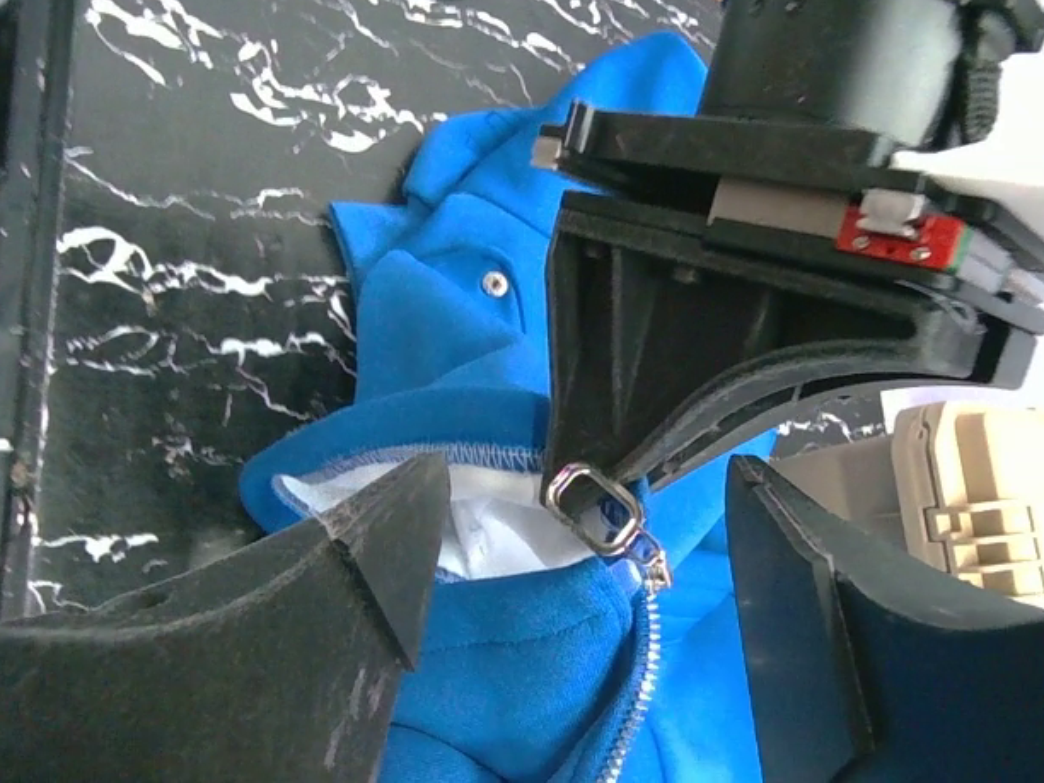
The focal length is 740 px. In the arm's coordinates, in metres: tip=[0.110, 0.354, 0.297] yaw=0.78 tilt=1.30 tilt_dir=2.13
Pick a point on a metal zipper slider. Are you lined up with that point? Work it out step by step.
Metal zipper slider: pixel (606, 526)
Spot straight below the gripper: (233, 574)
Gap right in the picture ≈ 0.029 m
Gap up in the picture ≈ -0.005 m (as if seen from straight overhead; perspective puts the point's pixel above the landing spot)
Picture right, in the arm's axes = (cos(yaw), sin(yaw)) = (cos(0.78), sin(0.78)) = (0.711, 0.703)
Picture up, in the arm's axes = (-sin(yaw), cos(yaw)) = (-0.703, 0.711)
Move = gap right * picture right + gap up * picture up = 0.029 * (0.711, 0.703) + (-0.005) * (-0.703, 0.711) = (0.024, 0.017) m
Target = tip + move = (0.110, 0.354) + (0.024, 0.017) = (0.134, 0.371) m
Distance to move = sqrt(0.024^2 + 0.017^2) = 0.029 m
Lined up (within 0.02 m)? 0.029 >= 0.02, so no
